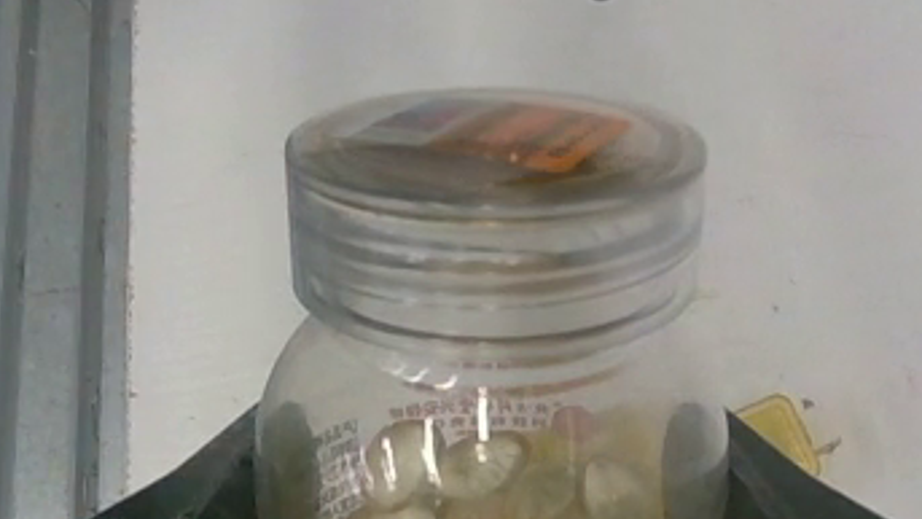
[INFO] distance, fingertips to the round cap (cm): 7
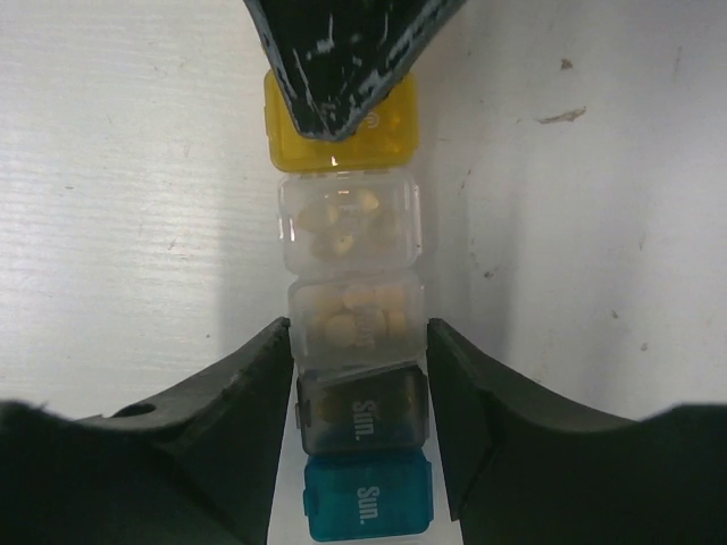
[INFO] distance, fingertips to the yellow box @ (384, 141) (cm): 6
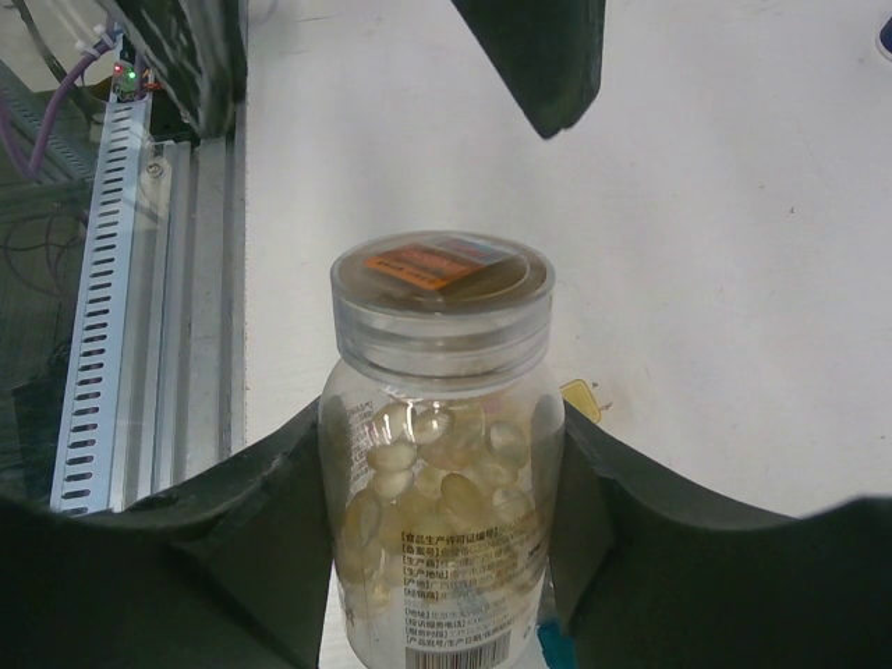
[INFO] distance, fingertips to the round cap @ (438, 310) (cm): 7
